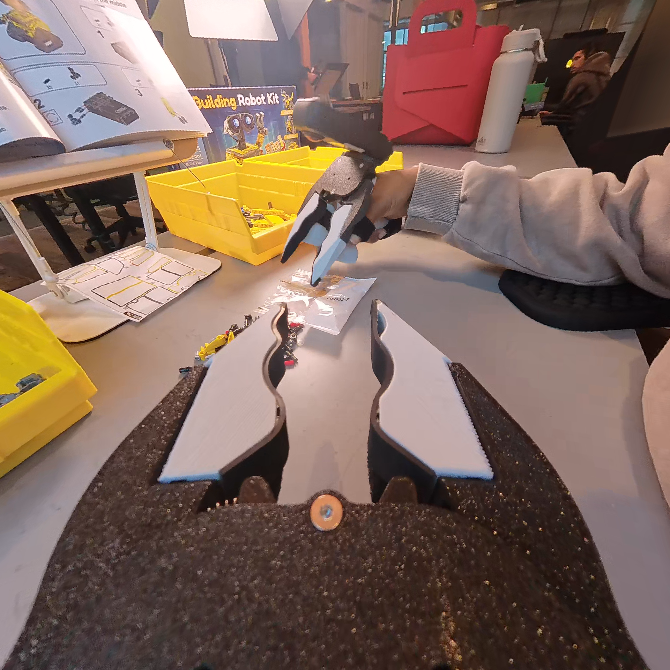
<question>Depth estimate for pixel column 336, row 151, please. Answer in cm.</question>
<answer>69.6 centimetres</answer>
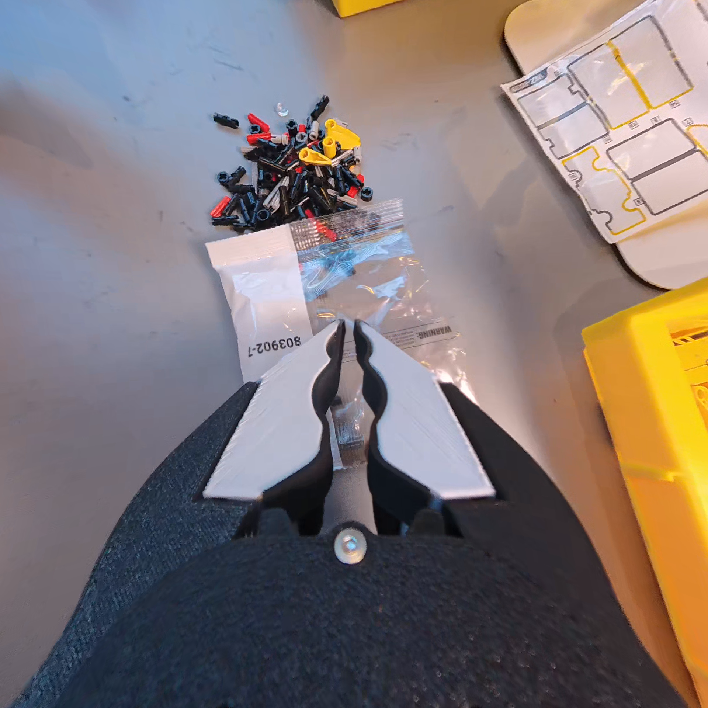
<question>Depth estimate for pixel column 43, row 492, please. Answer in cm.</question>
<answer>15.6 centimetres</answer>
